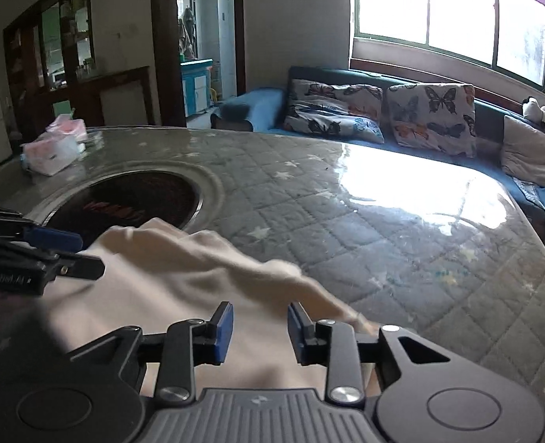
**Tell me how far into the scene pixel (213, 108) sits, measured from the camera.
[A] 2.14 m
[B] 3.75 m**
[B]

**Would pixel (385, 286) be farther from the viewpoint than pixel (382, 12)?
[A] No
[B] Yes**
[A]

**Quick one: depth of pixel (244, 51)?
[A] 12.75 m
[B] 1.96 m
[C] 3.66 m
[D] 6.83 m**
[B]

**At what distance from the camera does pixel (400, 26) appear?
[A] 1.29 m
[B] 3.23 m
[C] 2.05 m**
[C]

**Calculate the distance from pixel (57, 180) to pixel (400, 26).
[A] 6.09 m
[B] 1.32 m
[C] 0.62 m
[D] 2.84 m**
[D]

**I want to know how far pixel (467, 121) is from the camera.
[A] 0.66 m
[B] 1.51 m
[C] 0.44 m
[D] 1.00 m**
[B]

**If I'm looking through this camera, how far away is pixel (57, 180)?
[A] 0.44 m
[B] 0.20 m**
[A]

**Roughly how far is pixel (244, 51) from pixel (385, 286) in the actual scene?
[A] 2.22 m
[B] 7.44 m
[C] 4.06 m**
[A]

